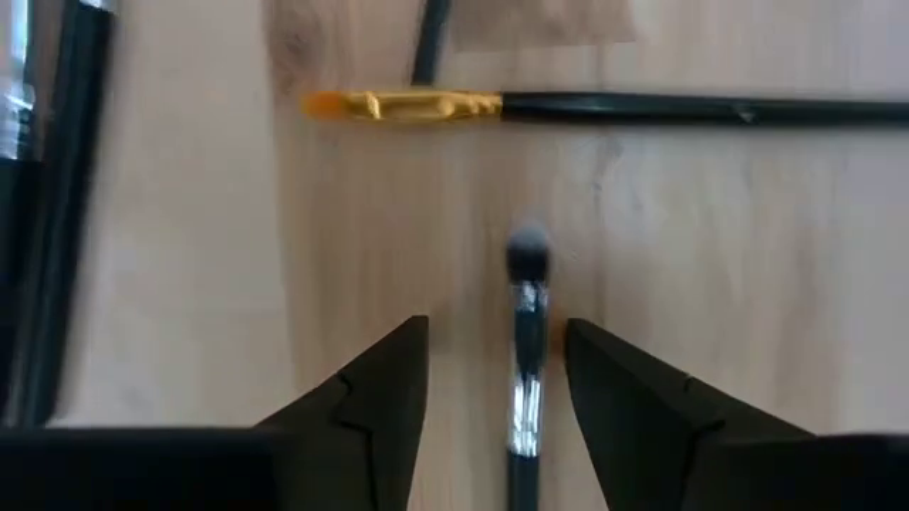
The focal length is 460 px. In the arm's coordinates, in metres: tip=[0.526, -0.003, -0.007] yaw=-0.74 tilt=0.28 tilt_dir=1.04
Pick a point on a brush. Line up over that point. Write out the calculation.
Brush: at (529, 246)
Where the gripper would land: (499, 335)
Error right in the picture ~ 0.006 m
Error up in the picture ~ 0.022 m
Picture right, in the arm's axes = (cos(yaw), sin(yaw)) = (cos(-0.74), sin(-0.74)) = (0.738, -0.674)
Picture up, in the arm's axes = (-sin(yaw), cos(yaw)) = (0.674, 0.738)
Move = error right * picture right + error up * picture up = 0.006 * (0.738, -0.674) + 0.022 * (0.674, 0.738) = (0.019, 0.012) m
Goal = tip + move = (0.526, -0.003) + (0.019, 0.012) = (0.545, 0.009) m
Length of the move = sqrt(0.019**2 + 0.012**2) = 0.022 m
Lined up already (within 0.02 m)? 0.022 >= 0.02, so no
